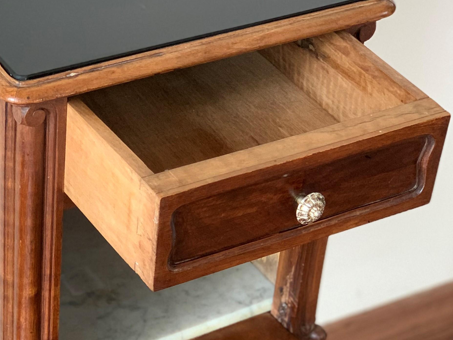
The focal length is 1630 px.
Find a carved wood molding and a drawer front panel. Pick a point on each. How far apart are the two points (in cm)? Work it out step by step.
Carved wood molding: pixel (30, 273), depth ≈ 136.8 cm
Drawer front panel: pixel (282, 192), depth ≈ 130.8 cm
Difference in the image plane ≈ 21.5 cm
Depth difference = 136.8 - 130.8 = 6.0 cm
Total distance = sqrt(difference in the image plane^2 + depth difference^2) = sqrt(21.5^2 + 6.0^2) = 22.3 cm
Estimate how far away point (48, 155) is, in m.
1.305
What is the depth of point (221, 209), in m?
1.286
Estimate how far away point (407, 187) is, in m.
1.373
